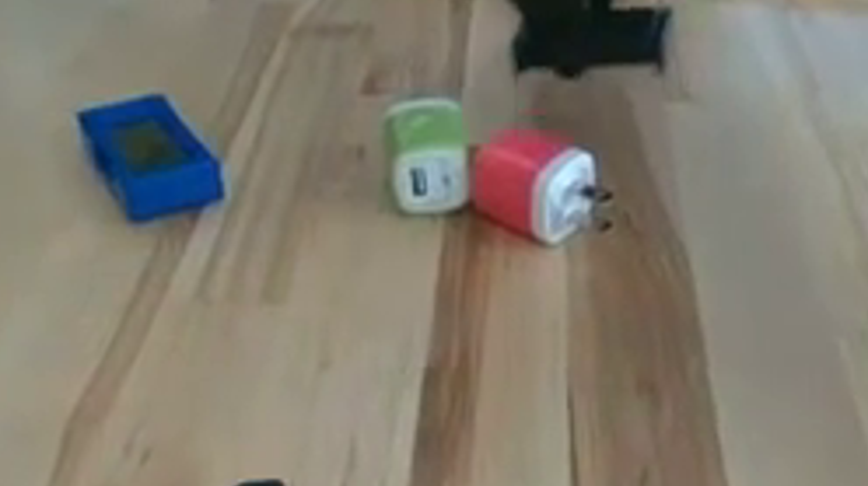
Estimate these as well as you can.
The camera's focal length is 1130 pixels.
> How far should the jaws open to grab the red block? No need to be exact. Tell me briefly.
Roughly 5cm.
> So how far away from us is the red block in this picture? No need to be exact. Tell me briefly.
Maybe 39cm.
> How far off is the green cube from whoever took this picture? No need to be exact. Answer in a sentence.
That's 40cm.
